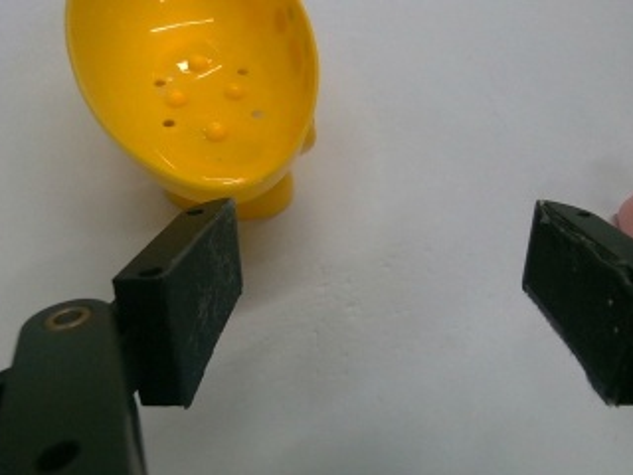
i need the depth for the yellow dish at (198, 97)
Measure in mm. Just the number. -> 164
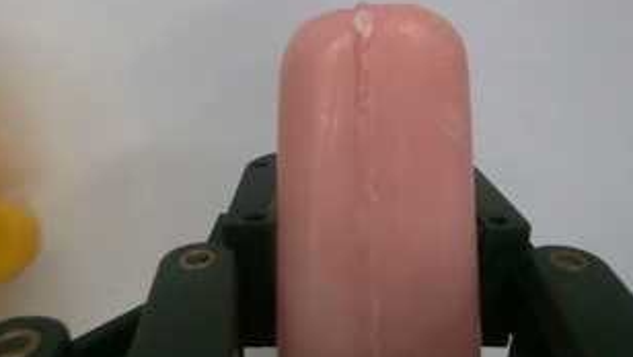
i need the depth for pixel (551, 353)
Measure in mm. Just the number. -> 66
